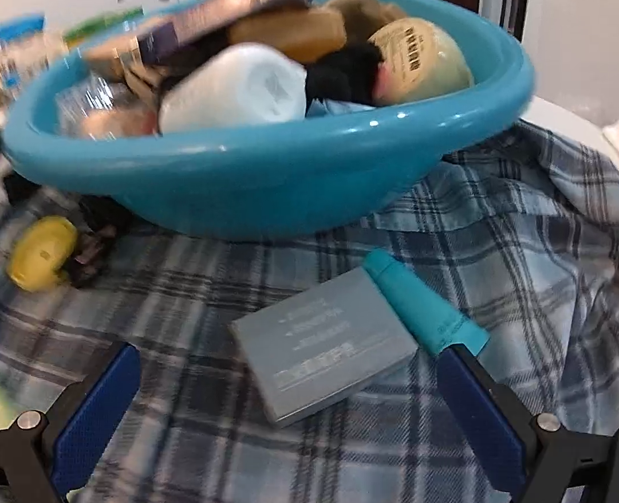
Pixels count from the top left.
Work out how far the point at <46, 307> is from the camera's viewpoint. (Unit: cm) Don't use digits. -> seventeen centimetres
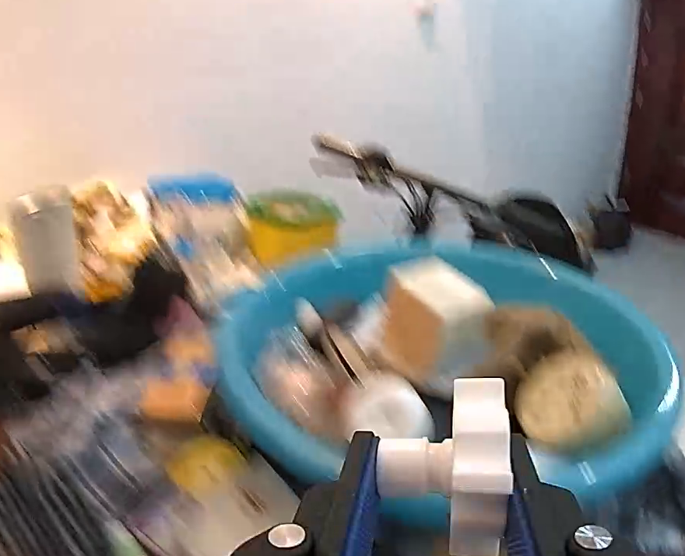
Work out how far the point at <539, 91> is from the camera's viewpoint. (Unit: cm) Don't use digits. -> two hundred two centimetres
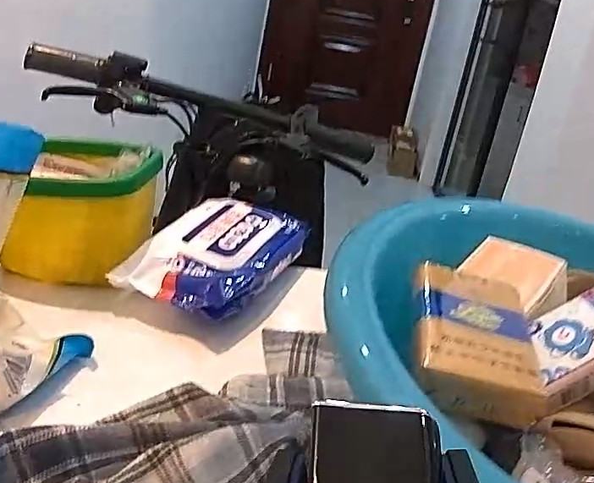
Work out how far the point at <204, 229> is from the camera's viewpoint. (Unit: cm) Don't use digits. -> forty centimetres
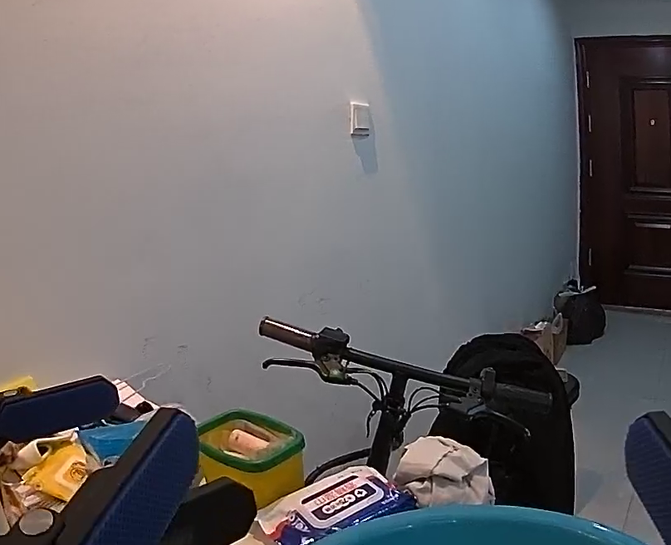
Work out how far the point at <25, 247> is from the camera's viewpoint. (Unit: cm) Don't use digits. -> seventy-two centimetres
